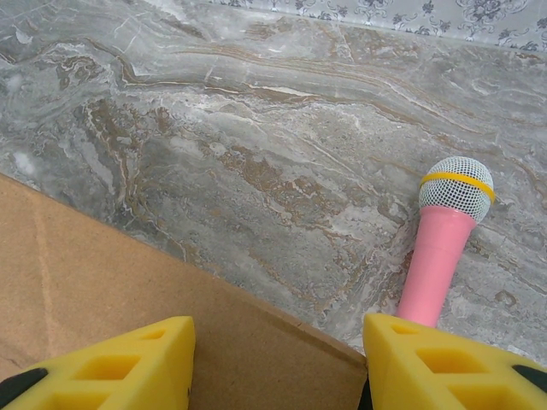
In terms of distance to the camera, between the box at (85, 274) and the pink toy microphone at (439, 255) the larger belongs to the pink toy microphone.
The pink toy microphone at (439, 255) and the box at (85, 274) sit about 0.217 m from each other.
In this photo, of the surface at (522, 42) and the surface at (520, 233), the one closer to the camera is the surface at (520, 233).
Of the surface at (497, 361) and the surface at (128, 304), the lower depth value goes to the surface at (497, 361).
The surface at (520, 233) and the surface at (346, 165) sit about 0.151 m from each other.
From where the picture was taken, the surface at (60, 170) is about 0.313 m away.
